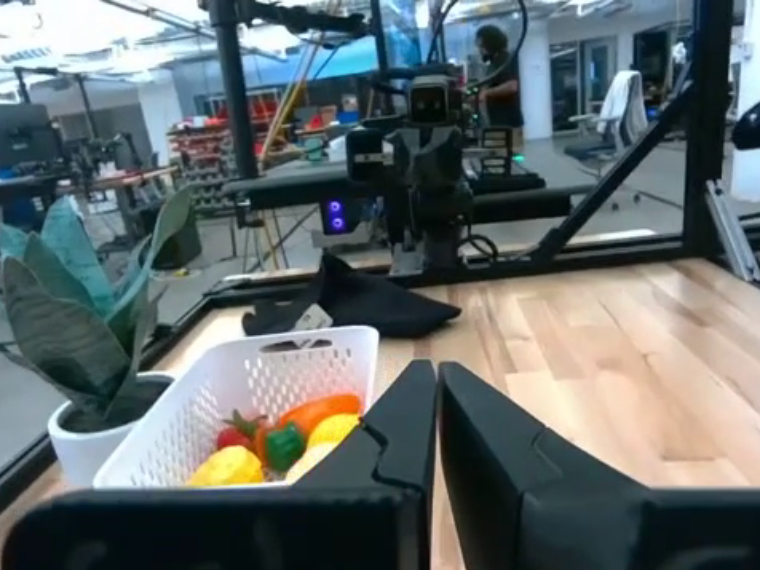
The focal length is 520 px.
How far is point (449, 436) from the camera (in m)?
0.089
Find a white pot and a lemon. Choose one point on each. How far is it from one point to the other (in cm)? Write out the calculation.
White pot: at (83, 449), depth ≈ 41.5 cm
Lemon: at (232, 468), depth ≈ 37.0 cm
Gap across the image ≈ 13.4 cm
Depth gap = 41.5 − 37.0 = 4.5 cm
Distance = √(gap across the image² + depth gap²) = √(13.4² + 4.5²) = 14.1 cm
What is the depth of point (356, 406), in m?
0.466
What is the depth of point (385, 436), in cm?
7.1
